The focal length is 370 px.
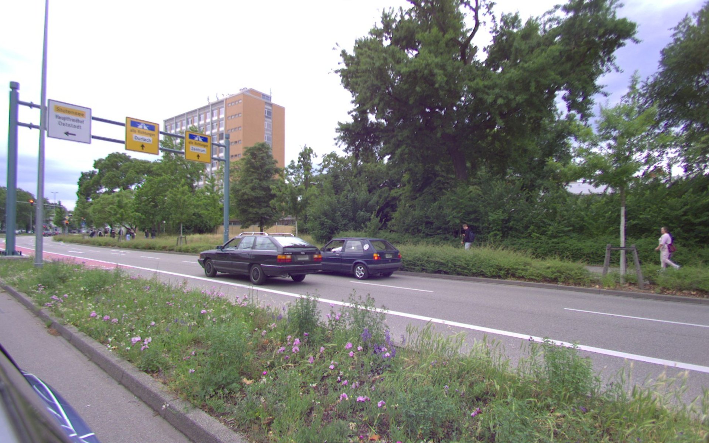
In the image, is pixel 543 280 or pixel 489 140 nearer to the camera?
pixel 543 280

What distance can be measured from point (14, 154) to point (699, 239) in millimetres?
27973

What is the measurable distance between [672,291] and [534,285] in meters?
3.10

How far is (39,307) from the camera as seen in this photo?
6388 millimetres

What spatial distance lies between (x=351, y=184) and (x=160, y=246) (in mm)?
18117

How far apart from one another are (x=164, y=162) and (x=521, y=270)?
159 ft

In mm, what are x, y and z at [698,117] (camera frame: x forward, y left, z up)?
(13819, -13113, 3751)

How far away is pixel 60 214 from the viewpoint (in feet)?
207

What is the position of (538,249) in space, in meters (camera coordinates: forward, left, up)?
(16.77, -8.65, -1.28)

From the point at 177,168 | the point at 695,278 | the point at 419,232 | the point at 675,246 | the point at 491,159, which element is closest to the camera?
the point at 695,278

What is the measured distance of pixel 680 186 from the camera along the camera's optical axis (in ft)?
50.5

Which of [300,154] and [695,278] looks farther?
[300,154]

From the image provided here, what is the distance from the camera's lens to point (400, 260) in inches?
438

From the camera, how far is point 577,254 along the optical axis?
51.7 feet

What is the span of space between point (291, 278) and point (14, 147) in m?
15.3

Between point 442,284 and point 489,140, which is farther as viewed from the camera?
point 489,140

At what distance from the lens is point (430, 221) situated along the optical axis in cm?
2111

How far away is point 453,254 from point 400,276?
9.68 ft

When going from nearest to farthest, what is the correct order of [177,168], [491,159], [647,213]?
[647,213], [491,159], [177,168]

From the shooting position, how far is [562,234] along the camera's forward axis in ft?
54.2

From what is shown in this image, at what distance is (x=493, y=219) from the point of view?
18.2m

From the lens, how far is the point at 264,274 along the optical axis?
394 inches

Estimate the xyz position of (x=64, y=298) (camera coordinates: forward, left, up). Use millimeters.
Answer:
(6947, 5358, -1426)
